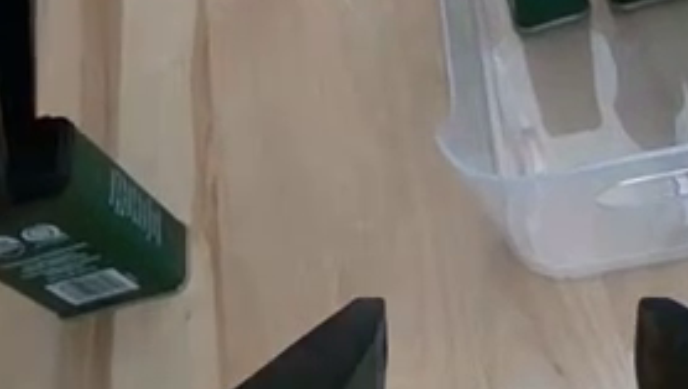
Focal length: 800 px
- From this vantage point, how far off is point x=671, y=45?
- approximately 30.2 centimetres
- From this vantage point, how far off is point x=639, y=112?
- approximately 29.3 centimetres
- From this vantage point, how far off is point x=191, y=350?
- approximately 30.9 centimetres
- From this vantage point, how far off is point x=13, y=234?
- approximately 28.4 centimetres
